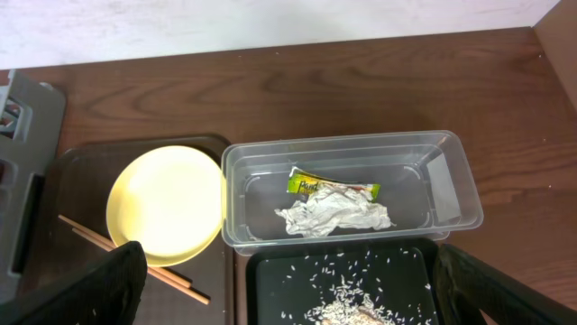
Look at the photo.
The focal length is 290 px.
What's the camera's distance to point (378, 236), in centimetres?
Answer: 38.7
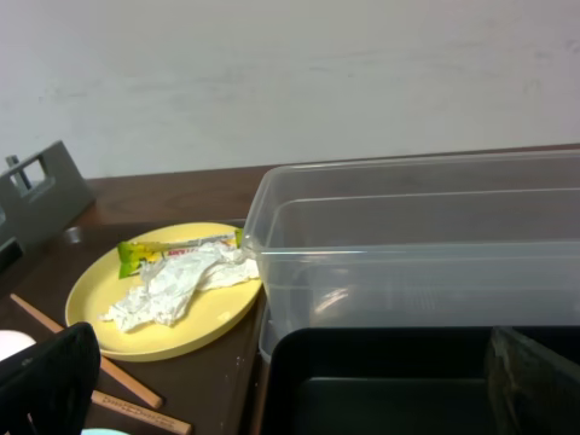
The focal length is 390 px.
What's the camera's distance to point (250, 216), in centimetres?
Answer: 27.9
